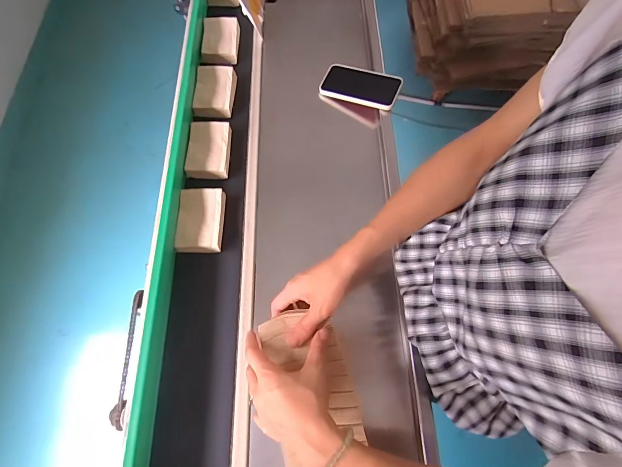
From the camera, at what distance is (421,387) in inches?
19.68

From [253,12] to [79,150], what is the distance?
147.1 centimetres

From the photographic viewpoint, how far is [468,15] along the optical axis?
143.7cm

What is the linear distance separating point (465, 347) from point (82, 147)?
202.3 centimetres

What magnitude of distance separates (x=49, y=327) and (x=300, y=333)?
65.65 inches

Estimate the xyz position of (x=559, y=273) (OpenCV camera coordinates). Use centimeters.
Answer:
(16.7, 2.7, 22.8)

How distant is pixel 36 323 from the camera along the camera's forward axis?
152.7cm

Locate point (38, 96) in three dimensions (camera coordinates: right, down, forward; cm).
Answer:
(-129.5, -65.2, 161.4)

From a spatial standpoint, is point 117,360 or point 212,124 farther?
point 117,360

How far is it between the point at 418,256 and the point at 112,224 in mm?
1881

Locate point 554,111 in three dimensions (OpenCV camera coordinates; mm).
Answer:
(181, -90, 252)

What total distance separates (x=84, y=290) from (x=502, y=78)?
2.384 m

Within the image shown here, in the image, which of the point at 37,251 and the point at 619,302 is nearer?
the point at 619,302

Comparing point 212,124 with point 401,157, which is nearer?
point 212,124

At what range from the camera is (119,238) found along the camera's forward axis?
190.3 centimetres

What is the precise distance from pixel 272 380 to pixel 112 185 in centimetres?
181.3

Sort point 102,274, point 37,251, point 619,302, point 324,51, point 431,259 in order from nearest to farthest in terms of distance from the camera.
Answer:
point 619,302, point 431,259, point 324,51, point 37,251, point 102,274

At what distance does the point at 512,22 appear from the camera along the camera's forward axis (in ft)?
4.761

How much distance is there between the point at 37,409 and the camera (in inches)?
55.13

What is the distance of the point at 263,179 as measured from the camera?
130.1 cm

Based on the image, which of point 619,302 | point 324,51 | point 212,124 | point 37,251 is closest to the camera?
point 619,302

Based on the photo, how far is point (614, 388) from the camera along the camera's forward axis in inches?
7.62

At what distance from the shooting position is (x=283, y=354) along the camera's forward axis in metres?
0.435
